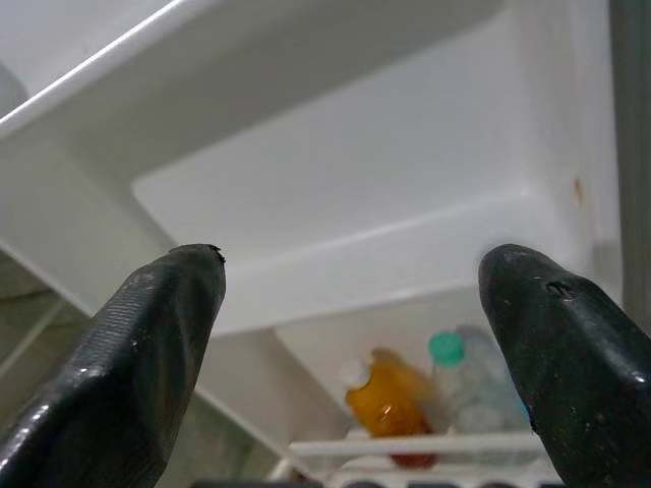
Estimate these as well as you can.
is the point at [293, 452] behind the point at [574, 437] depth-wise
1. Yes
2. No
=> 1. Yes
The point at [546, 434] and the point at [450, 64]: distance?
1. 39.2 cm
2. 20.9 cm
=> 2. 20.9 cm
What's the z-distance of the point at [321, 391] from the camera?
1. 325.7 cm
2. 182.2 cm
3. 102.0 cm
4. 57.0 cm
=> 4. 57.0 cm
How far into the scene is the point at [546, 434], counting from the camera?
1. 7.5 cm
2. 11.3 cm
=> 1. 7.5 cm
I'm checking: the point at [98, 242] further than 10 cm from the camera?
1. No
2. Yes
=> 2. Yes
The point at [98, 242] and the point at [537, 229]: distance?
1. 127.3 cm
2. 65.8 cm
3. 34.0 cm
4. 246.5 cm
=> 3. 34.0 cm
